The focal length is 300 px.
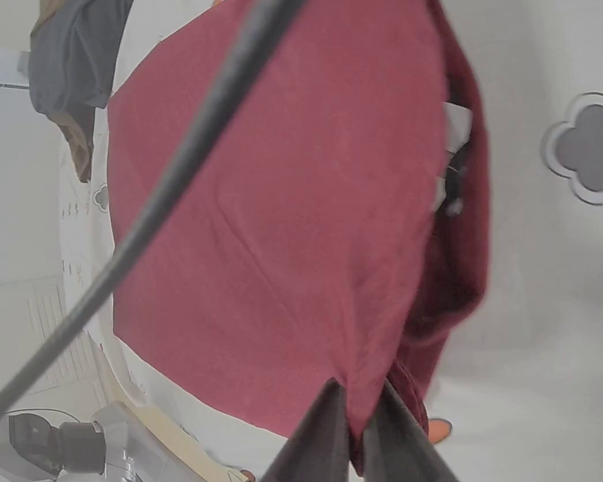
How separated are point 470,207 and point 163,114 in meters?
0.190

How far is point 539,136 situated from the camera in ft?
0.329

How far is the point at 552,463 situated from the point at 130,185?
1.086 feet

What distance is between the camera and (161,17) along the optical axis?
334mm

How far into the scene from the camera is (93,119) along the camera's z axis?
0.529 metres

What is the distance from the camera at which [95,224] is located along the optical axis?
1.691ft

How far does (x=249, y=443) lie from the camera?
282 mm

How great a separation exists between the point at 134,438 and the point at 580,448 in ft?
1.777

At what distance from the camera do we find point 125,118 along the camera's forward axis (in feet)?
0.700

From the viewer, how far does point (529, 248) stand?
10.9 centimetres

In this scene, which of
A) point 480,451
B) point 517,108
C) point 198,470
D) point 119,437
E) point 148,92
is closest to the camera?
point 517,108

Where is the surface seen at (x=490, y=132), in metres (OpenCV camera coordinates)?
(0.086, -0.050, 0.115)

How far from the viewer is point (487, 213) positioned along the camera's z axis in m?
0.113

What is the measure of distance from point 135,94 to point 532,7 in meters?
0.258

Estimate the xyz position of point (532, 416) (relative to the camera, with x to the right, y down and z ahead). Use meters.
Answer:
(0.112, 0.093, 0.111)

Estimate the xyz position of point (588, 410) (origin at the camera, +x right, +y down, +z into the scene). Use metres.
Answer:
(0.133, 0.087, 0.092)

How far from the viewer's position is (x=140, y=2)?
0.387 metres

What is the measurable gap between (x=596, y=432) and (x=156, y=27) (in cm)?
58.0

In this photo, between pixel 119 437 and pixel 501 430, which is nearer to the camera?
pixel 501 430

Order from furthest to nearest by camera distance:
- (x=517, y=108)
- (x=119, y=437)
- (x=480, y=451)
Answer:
(x=119, y=437)
(x=480, y=451)
(x=517, y=108)

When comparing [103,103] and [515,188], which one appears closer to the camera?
[515,188]

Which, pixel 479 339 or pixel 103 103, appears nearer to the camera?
pixel 479 339

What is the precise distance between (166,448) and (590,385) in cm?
48.2
